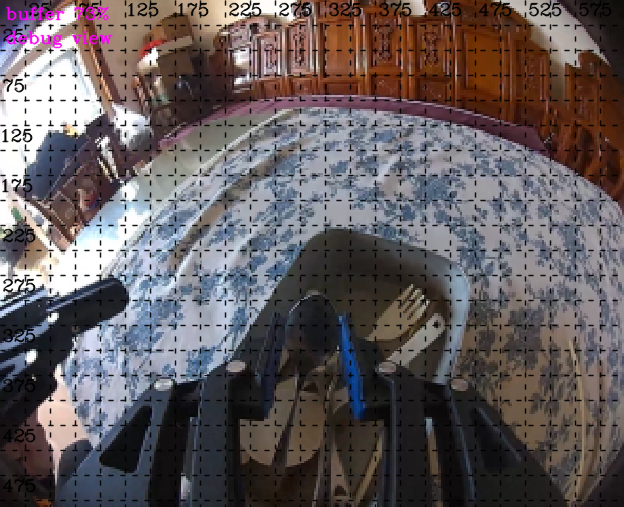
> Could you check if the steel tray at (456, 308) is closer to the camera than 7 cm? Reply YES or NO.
NO.
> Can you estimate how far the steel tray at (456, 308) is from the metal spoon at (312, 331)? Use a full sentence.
As the crow flies, the metal spoon at (312, 331) to the steel tray at (456, 308) is 10.7 cm.
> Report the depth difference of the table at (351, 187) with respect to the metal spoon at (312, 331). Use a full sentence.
The difference in camera distance, the table at (351, 187) minus the metal spoon at (312, 331), is 18.4 cm.
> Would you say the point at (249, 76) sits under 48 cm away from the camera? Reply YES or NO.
NO.
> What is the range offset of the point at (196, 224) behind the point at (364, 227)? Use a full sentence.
The camera's distance to the point at (196, 224) is greater than its distance to the point at (364, 227) by 5.4 cm.
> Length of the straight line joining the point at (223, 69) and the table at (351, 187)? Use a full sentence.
The Euclidean distance from the point at (223, 69) to the table at (351, 187) measures 173.1 cm.
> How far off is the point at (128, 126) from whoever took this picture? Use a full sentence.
Relative to the camera, the point at (128, 126) sits at a depth of 117.6 cm.
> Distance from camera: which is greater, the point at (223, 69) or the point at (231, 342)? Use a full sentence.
Between the point at (223, 69) and the point at (231, 342), the more distant from the lens is the point at (223, 69).
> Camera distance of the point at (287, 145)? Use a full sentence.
Along the camera's viewing axis, the point at (287, 145) is 40.6 cm out.
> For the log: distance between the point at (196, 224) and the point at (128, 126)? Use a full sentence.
Going straight from the point at (196, 224) to the point at (128, 126) covers 175.4 cm.
